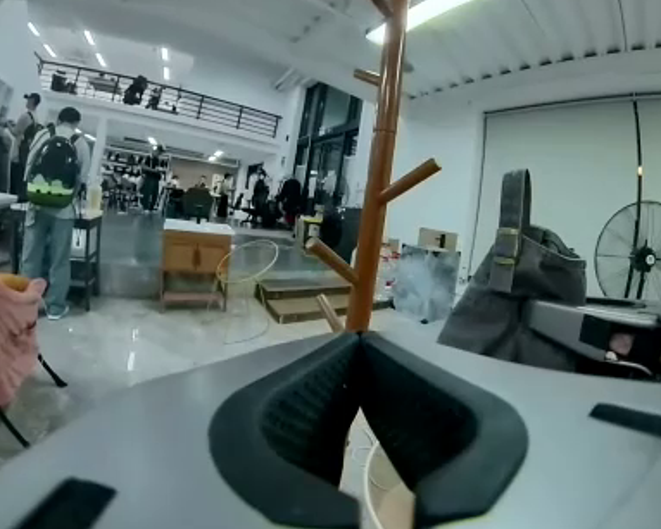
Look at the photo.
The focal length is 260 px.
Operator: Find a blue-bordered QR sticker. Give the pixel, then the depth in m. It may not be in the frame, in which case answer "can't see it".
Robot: can't see it
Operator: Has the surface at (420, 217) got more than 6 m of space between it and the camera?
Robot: No
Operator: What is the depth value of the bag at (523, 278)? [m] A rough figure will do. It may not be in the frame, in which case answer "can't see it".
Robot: 0.2 m
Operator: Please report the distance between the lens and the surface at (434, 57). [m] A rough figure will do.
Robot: 2.5 m
